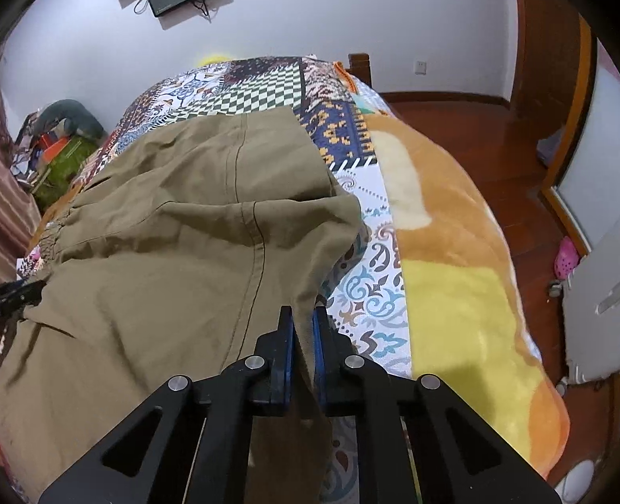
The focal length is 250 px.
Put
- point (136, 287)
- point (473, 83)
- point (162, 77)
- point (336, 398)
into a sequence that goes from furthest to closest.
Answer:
point (473, 83), point (162, 77), point (136, 287), point (336, 398)

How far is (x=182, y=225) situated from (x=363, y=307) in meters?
0.124

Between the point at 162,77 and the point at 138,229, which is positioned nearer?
the point at 138,229

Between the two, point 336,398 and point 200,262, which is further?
point 200,262

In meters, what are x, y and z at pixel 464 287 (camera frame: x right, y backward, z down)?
(0.097, -0.130, 0.022)

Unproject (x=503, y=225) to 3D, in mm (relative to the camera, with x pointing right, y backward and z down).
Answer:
(786, -764, -111)

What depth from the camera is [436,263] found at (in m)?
0.140

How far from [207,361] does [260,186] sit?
0.106 m

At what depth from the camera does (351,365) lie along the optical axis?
0.240 feet

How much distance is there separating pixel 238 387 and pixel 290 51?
152.4 centimetres

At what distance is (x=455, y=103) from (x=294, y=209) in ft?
6.234

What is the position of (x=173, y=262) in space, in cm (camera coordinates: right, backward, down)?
(-9.2, -14.7, 0.7)

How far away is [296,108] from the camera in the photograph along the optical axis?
29.1cm

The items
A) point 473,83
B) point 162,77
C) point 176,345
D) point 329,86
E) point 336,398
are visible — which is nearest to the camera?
point 336,398

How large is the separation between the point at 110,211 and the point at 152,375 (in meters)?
0.162

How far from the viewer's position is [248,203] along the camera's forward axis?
140mm

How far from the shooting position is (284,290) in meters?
0.130

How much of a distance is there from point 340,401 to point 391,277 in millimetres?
79

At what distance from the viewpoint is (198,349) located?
115 mm

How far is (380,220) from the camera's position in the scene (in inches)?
5.94

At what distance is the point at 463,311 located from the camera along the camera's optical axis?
0.390ft

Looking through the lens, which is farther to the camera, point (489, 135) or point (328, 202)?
point (489, 135)

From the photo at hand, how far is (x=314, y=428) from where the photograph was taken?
8.7cm
